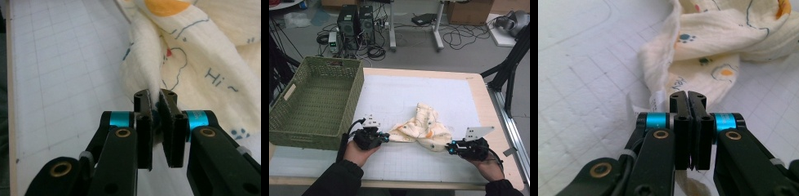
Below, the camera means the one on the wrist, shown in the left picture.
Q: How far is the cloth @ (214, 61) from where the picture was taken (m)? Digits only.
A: 0.112
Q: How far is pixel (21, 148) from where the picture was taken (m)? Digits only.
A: 0.144
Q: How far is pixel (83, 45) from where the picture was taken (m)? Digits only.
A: 0.201
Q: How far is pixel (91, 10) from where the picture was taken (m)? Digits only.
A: 0.235
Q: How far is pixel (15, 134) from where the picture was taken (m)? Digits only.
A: 0.151
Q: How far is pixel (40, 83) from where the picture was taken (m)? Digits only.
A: 0.178
